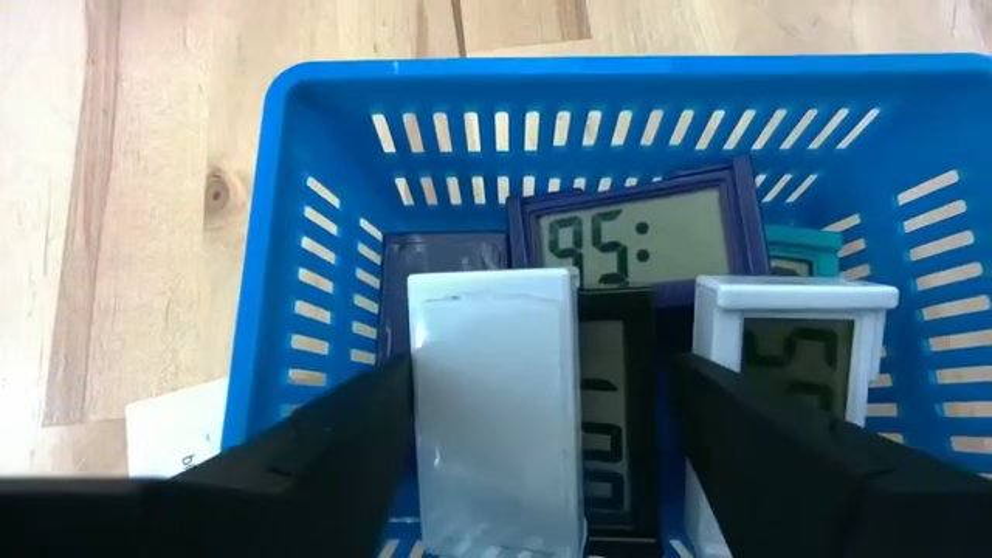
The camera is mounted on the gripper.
Operator: If the aim is to nudge the white block at (496, 406) so it ends up further from the white paper slip at (171, 434), should the gripper contact the white block at (496, 406) on its left or right side from the camera's perspective?
A: right B: left
Robot: B
Operator: If I put my fingers on the right side of the white paper slip at (171, 434), from the camera's view, are they between the white paper slip at (171, 434) and the white block at (496, 406)?
A: yes B: no
Robot: A
